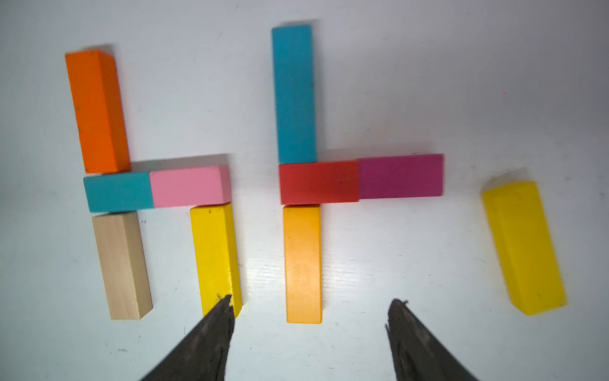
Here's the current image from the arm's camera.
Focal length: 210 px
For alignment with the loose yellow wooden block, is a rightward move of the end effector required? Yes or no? yes
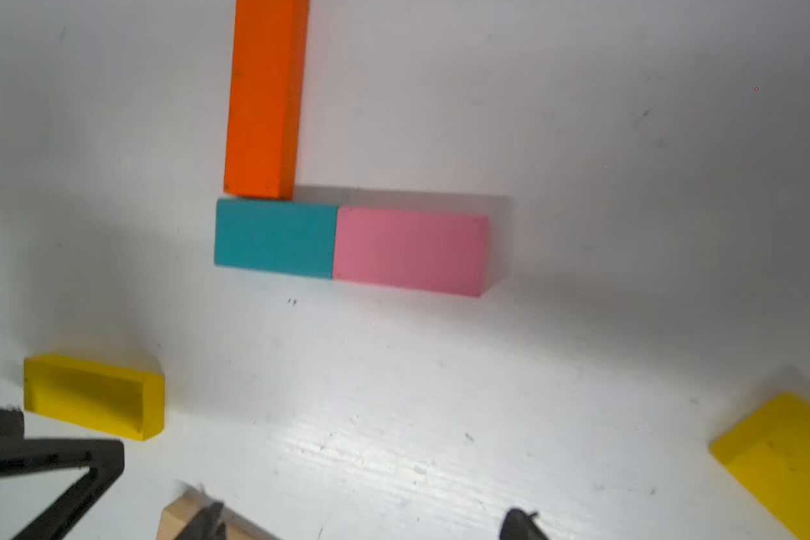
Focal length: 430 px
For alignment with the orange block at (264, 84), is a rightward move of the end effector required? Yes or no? no
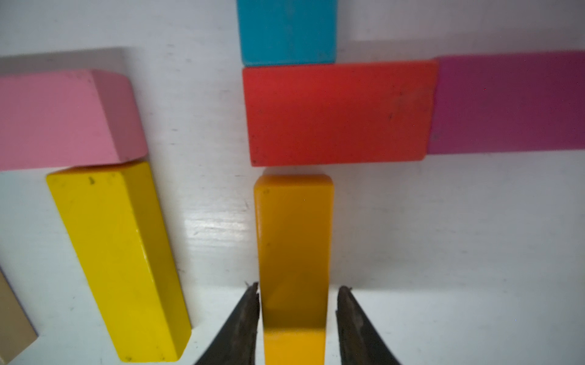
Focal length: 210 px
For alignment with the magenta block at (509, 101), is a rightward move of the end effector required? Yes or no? yes
